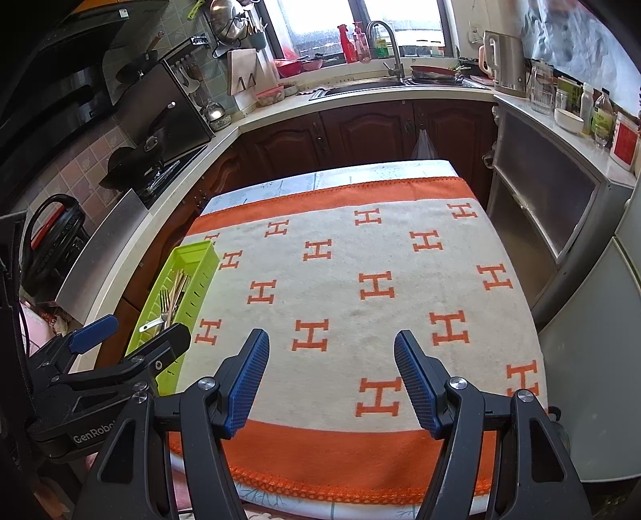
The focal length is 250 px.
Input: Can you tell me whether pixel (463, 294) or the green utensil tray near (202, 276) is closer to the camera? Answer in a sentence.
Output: Pixel (463, 294) sits closer.
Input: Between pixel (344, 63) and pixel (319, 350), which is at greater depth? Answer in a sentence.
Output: Pixel (344, 63) is deeper.
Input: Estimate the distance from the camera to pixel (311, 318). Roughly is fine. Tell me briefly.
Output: Close to 32 centimeters.
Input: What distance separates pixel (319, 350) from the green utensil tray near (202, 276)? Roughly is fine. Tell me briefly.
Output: Around 25 centimeters.
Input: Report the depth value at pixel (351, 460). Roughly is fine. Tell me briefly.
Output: Looks like 20 centimeters.
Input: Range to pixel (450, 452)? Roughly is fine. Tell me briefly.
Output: Close to 5 centimeters.
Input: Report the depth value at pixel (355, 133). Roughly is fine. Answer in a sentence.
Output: Pixel (355, 133) sits about 87 centimeters away.
